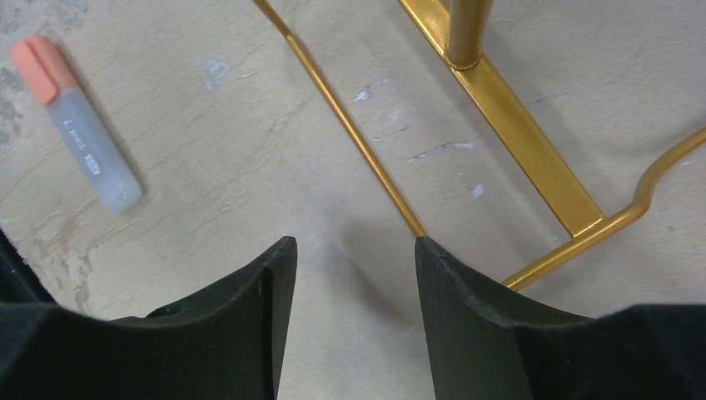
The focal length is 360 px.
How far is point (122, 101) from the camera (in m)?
0.210
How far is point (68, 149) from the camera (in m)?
0.221
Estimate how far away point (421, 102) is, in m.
0.170
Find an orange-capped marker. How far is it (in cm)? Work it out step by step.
Pixel: (35, 56)
Endpoints: (24, 39), (131, 206)
Apparent span = √((131 − 24)² + (206 − 39)²) = 198 px
Physical span ≈ 11.5 cm
Depth = focal length × physical span ÷ apparent span = 360 × 11.5 ÷ 198 = 20.9 cm
